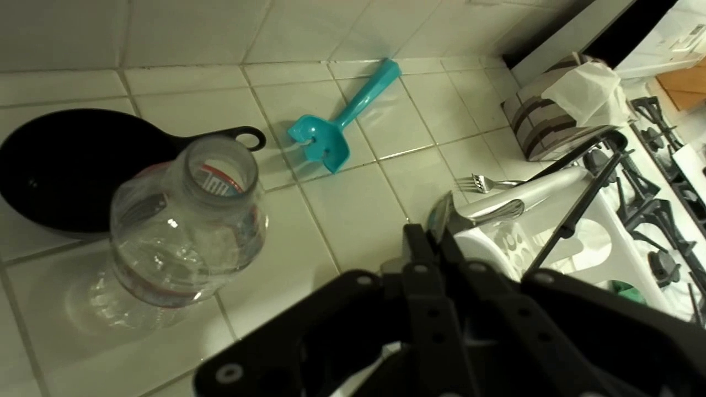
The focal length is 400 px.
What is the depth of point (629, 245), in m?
0.46
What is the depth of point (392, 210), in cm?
44.4
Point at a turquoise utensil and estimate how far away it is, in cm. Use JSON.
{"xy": [315, 131], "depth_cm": 41.5}
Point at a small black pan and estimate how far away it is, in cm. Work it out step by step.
Position in the image: (79, 149)
Edges: (76, 235), (110, 110)
Apparent span = √((110 − 76)² + (235 − 110)²) = 130 px
Physical span ≈ 8.7 cm
Depth = focal length × physical span ÷ apparent span = 400 × 8.7 ÷ 130 = 26.8 cm
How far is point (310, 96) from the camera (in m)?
0.45
